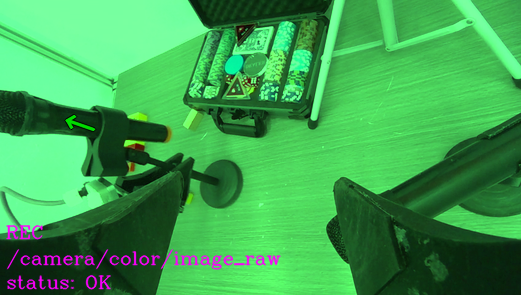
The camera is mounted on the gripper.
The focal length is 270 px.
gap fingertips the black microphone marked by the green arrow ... 0.295 metres
